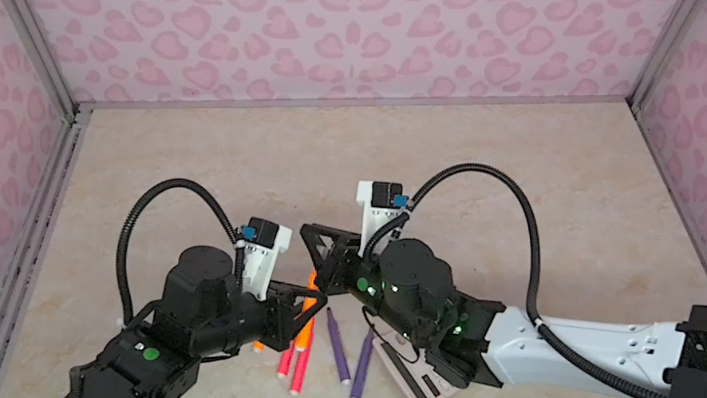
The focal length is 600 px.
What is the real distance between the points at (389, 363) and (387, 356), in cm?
1.0
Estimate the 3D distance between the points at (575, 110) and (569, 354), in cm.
81.2
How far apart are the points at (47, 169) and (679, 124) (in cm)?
124.0
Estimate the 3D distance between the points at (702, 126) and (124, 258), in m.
1.02
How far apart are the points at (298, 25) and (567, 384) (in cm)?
78.3
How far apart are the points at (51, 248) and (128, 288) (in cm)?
49.0
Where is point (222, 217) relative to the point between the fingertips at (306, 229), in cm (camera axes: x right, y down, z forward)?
-9.4, -2.6, -9.4
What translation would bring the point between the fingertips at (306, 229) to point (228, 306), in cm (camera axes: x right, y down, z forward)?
-8.4, 7.2, -11.1
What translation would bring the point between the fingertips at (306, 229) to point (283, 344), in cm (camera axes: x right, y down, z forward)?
-2.3, 11.7, -10.3
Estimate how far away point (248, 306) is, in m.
0.69
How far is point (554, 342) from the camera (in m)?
0.54
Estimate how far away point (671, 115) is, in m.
1.17
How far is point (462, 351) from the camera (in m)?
0.60
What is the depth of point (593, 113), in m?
1.22
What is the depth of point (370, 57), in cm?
118.2
